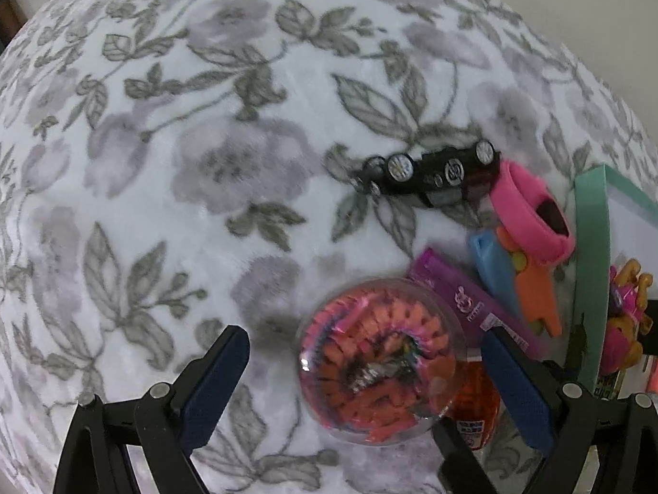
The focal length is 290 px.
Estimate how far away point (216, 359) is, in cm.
8.4
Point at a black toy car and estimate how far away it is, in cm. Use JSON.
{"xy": [448, 176], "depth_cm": 12.0}
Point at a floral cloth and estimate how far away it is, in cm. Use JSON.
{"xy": [177, 120], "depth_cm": 12.6}
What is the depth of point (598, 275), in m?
0.138
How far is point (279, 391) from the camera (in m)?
0.119
